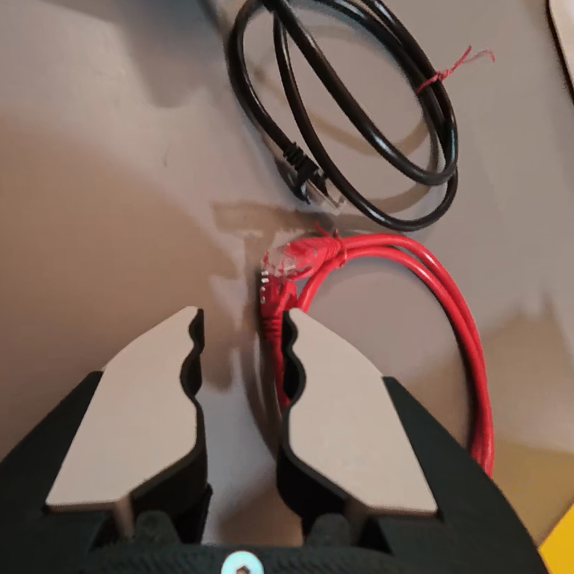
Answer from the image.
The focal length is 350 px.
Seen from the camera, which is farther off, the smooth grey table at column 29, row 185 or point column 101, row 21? point column 101, row 21
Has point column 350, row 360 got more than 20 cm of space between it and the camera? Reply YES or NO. NO
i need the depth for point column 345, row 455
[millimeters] 71
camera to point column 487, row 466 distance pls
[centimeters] 20.6
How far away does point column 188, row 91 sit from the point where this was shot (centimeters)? 17.3
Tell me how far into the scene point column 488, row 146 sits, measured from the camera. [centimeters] 28.8
